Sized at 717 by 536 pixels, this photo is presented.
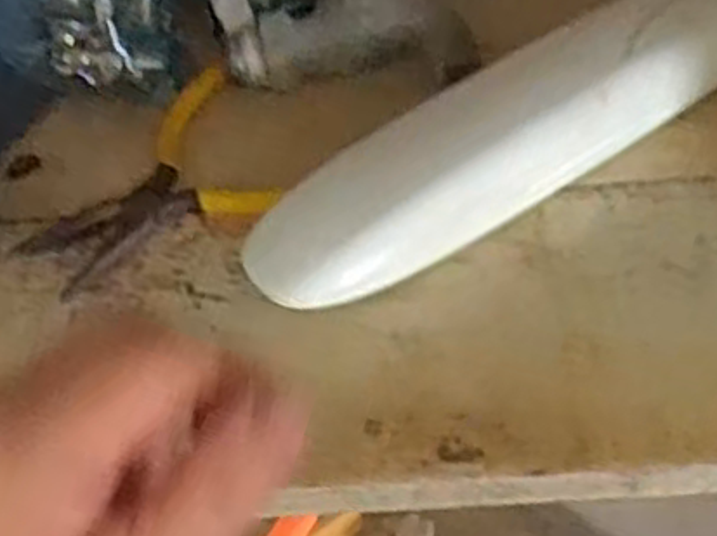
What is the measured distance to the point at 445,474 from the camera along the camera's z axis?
299mm

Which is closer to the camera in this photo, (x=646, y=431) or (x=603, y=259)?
(x=646, y=431)

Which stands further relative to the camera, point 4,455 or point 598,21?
point 598,21

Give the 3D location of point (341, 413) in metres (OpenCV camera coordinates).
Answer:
(-0.005, 0.043, 0.312)

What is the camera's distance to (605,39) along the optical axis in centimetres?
36.7

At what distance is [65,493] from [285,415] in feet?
0.156

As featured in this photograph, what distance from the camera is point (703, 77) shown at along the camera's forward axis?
1.213ft

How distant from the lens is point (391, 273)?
1.106ft

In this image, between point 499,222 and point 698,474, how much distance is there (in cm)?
10.6

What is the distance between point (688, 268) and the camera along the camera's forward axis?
0.340 m

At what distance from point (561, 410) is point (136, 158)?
18.4 centimetres

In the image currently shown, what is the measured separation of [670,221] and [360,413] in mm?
125

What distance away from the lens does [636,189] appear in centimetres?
36.3

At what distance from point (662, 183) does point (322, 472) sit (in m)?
0.155

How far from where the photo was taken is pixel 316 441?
0.307 meters

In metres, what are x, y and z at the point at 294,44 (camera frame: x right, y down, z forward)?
(-0.024, -0.083, 0.406)

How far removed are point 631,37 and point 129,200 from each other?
0.595 ft

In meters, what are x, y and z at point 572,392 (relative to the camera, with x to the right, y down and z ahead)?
(0.063, 0.037, 0.314)

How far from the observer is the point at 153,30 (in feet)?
1.422

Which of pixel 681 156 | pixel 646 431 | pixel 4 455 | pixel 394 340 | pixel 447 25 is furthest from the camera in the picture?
pixel 447 25

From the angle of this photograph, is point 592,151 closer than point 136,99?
Yes

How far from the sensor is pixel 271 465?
0.226 m

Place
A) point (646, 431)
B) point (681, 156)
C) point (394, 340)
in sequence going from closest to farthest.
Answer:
point (646, 431)
point (394, 340)
point (681, 156)
